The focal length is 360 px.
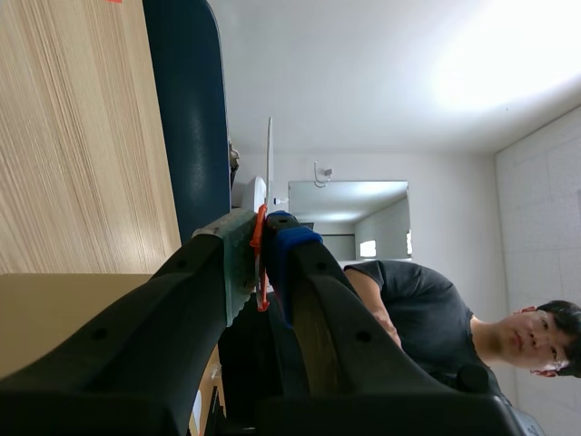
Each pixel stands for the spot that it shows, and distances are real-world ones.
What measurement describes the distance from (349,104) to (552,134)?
1.417m

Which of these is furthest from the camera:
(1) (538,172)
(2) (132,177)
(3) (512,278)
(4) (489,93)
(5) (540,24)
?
(3) (512,278)

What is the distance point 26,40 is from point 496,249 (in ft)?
10.514

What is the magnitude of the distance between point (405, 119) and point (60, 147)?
7.664ft

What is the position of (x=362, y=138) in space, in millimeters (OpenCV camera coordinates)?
(499, -579, 2654)

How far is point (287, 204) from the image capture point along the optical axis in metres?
3.136

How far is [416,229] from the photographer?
9.549 ft

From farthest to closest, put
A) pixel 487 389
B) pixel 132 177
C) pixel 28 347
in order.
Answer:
pixel 487 389, pixel 132 177, pixel 28 347

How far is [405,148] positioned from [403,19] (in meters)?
1.480

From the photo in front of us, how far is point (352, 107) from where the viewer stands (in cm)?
219.1

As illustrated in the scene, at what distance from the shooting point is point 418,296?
39.08 inches

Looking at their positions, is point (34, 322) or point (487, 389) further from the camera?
point (487, 389)

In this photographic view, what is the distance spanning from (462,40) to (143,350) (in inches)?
74.15

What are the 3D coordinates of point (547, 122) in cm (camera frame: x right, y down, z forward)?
(170.2, -63.4, 236.6)

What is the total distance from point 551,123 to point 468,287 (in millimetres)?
1323

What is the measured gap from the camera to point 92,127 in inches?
12.62

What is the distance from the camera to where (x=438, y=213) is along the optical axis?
9.558 feet

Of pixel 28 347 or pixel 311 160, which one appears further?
pixel 311 160

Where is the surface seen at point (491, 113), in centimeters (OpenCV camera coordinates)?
(124.7, -65.6, 224.0)

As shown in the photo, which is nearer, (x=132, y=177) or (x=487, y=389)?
(x=132, y=177)

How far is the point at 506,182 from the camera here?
2.818m

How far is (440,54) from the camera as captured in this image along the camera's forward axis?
5.483 ft

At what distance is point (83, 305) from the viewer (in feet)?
0.625
